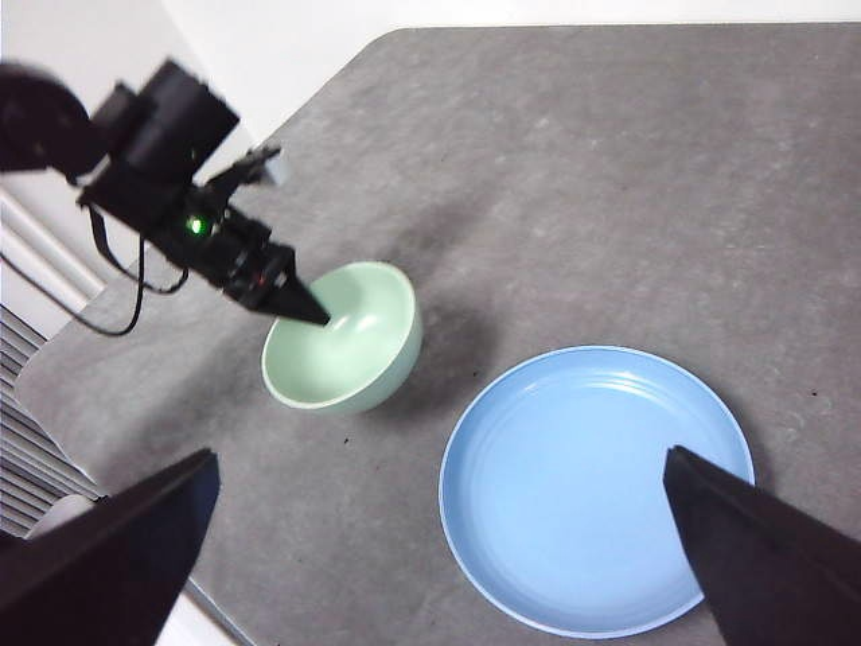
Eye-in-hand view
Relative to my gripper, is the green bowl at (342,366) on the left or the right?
left
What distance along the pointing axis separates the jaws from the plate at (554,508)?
22.9cm
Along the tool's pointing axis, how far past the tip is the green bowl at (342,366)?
36.7cm
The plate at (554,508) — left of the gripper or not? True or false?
false
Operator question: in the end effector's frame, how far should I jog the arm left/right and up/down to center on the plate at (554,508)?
7.6cm right, then 19.2cm down
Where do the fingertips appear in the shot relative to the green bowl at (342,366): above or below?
below
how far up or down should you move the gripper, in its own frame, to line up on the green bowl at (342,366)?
15.3cm down
